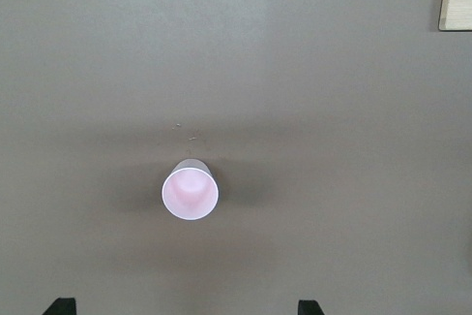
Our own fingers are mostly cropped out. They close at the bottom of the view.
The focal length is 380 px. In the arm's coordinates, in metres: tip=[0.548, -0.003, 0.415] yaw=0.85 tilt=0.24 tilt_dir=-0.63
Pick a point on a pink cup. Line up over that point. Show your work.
Pink cup: pixel (189, 190)
Going straight down, the gripper lands at: (199, 118)
Error right in the picture ≈ -0.019 m
Error up in the picture ≈ -0.102 m
Picture right, in the arm's axes = (cos(yaw), sin(yaw)) = (cos(0.85), sin(0.85)) = (0.660, 0.751)
Picture up, in the arm's axes = (-sin(yaw), cos(yaw)) = (-0.751, 0.660)
Move = error right × picture right + error up × picture up = -0.019 × (0.660, 0.751) + (-0.102) × (-0.751, 0.660) = (0.064, -0.082) m
Target = tip + move = (0.548, -0.003) + (0.064, -0.082) = (0.612, -0.085) m
Distance to move = √(0.064² + (-0.082)²) = 0.104 m
Lined up before moving (within 0.02 m)? 0.104 ≥ 0.02, so no
